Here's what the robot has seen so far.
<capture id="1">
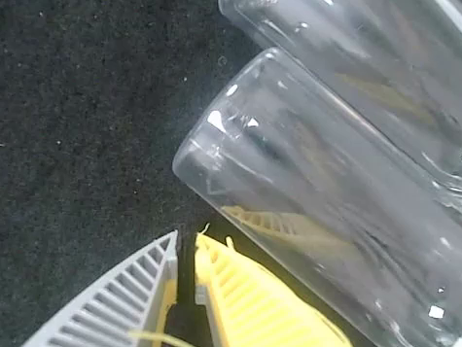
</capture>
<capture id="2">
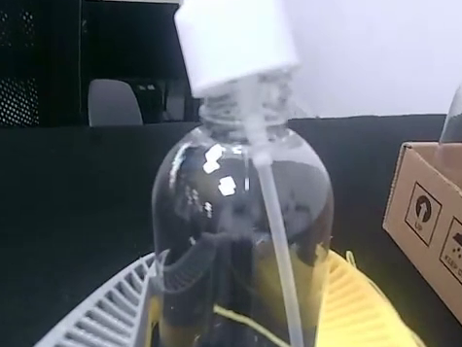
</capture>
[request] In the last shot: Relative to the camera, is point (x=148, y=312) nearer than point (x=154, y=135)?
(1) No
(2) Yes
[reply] 2
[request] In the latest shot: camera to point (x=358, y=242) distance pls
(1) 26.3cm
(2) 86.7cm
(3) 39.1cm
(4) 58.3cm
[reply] 1
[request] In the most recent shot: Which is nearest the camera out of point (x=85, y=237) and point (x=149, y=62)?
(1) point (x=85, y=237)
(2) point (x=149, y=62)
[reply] 1
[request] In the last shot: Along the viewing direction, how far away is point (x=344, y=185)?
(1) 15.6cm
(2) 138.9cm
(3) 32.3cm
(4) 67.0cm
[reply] 3
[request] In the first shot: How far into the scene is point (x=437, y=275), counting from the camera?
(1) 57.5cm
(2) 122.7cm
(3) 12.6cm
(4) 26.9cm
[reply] 3
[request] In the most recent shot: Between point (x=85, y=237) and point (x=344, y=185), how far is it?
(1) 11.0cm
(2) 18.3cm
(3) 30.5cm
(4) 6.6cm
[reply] 2
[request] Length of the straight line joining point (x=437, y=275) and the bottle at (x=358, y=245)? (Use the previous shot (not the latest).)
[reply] 2.3cm
